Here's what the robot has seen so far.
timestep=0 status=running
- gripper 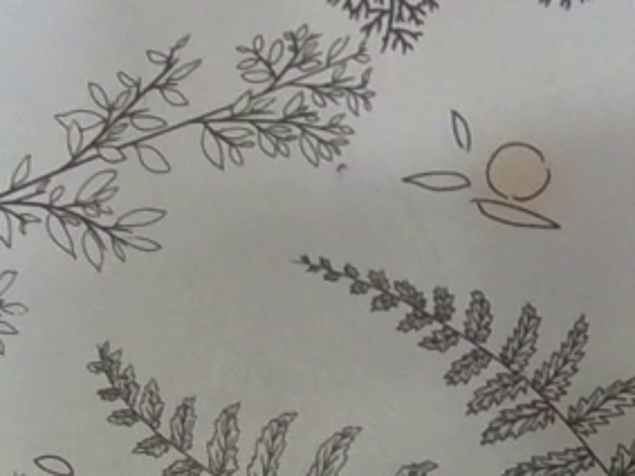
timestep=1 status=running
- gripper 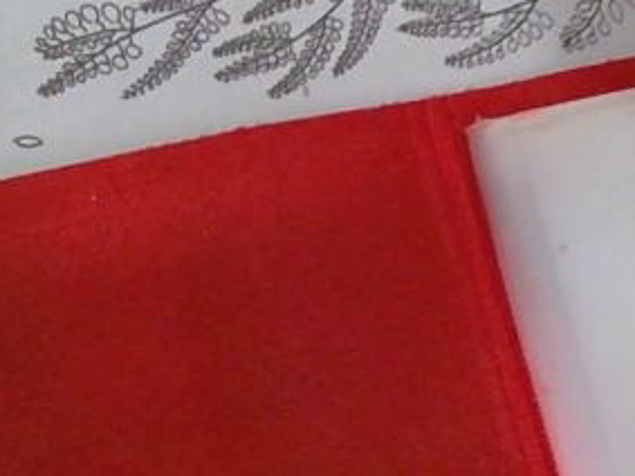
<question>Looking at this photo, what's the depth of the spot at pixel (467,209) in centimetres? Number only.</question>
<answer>11.8</answer>
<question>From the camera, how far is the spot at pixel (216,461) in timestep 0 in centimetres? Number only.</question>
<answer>10.7</answer>
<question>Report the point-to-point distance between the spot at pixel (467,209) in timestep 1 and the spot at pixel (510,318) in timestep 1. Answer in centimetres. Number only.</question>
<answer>1.6</answer>
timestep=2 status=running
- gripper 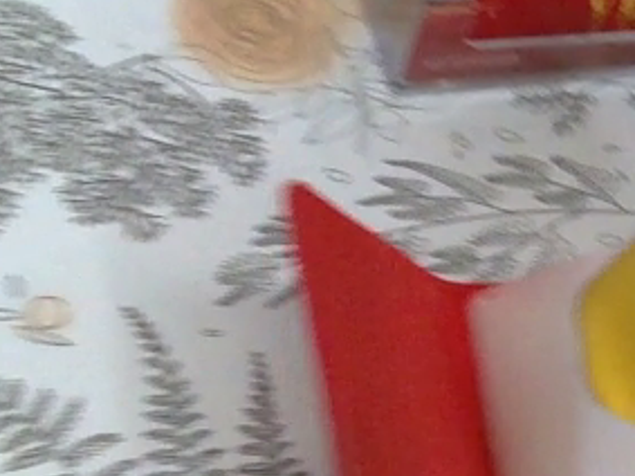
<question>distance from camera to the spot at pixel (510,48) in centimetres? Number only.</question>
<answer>22.2</answer>
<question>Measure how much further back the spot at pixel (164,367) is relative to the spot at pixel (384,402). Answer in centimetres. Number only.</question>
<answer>4.0</answer>
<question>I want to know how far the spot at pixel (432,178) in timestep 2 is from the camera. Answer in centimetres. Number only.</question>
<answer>21.3</answer>
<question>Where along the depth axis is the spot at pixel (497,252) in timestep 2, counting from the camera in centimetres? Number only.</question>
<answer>20.8</answer>
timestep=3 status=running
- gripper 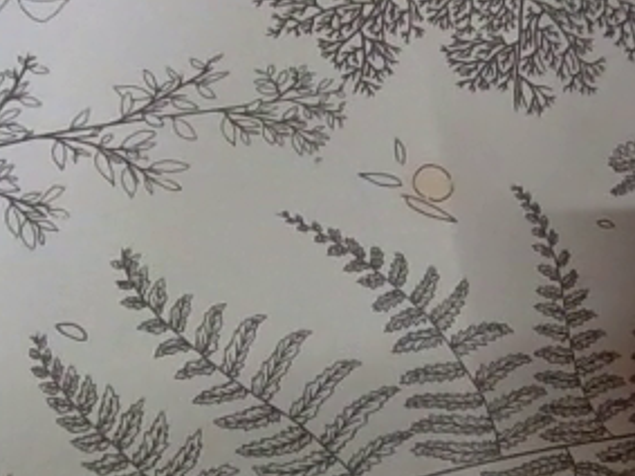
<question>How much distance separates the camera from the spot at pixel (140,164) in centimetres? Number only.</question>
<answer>15.6</answer>
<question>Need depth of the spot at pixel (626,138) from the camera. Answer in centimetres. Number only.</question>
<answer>16.8</answer>
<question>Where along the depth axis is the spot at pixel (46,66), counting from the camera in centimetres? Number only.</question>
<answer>16.0</answer>
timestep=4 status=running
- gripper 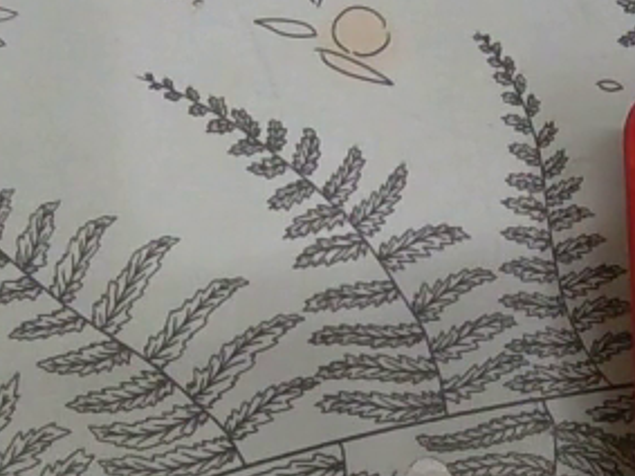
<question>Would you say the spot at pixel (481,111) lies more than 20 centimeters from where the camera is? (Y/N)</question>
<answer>N</answer>
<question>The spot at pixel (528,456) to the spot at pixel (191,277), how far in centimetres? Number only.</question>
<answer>4.6</answer>
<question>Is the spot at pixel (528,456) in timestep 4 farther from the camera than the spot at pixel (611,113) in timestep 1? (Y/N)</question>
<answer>N</answer>
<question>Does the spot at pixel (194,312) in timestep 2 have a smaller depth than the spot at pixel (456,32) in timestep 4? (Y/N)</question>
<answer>N</answer>
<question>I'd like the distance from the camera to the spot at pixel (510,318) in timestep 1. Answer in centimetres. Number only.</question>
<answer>11.5</answer>
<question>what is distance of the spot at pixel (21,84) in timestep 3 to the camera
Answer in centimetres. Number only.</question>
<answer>15.8</answer>
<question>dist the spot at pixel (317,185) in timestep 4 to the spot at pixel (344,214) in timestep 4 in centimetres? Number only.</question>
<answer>0.5</answer>
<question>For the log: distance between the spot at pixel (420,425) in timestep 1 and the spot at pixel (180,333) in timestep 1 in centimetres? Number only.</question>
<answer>3.2</answer>
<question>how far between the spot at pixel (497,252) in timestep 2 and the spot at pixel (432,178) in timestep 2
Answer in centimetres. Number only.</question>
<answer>2.4</answer>
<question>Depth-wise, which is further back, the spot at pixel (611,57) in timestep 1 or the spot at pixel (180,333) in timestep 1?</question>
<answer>spot at pixel (611,57) in timestep 1</answer>
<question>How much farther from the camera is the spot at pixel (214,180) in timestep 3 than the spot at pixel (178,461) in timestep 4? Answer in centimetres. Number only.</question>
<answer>5.5</answer>
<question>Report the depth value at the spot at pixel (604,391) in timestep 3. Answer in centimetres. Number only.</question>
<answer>15.2</answer>
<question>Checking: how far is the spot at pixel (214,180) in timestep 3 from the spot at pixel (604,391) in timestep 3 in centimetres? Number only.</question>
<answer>7.9</answer>
